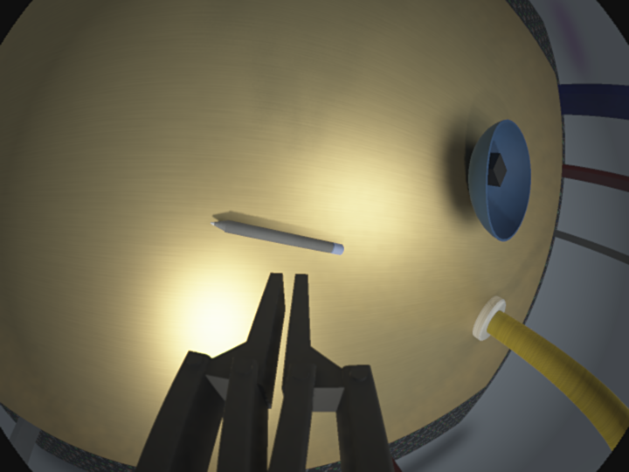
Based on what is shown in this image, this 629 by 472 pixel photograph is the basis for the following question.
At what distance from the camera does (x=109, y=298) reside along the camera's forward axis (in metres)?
0.138

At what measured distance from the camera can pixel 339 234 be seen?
0.617 feet

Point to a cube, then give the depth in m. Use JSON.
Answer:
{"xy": [496, 170], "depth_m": 0.193}

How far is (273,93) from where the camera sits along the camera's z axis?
14.3 cm

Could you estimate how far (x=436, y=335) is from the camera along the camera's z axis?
28.2 centimetres

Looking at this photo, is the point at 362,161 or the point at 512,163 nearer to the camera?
the point at 362,161

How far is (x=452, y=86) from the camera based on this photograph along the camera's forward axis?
18.6cm

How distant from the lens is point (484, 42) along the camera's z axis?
185mm

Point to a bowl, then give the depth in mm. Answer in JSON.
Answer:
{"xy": [513, 186], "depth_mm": 229}

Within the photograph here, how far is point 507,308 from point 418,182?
0.444 metres

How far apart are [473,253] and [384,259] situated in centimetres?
16.1

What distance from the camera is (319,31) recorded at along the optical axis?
136mm

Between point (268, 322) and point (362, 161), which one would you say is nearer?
point (268, 322)

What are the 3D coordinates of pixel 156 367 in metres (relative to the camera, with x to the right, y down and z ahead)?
(-0.160, 0.133, 0.166)

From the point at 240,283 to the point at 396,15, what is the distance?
11.91 inches

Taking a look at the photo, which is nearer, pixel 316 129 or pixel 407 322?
pixel 316 129

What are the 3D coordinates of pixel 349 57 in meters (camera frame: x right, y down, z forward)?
(0.030, -0.150, 0.150)

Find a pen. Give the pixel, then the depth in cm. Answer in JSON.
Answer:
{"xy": [279, 237], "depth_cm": 16.3}

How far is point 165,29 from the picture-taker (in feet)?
0.321

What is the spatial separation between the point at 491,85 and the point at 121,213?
1.478 feet
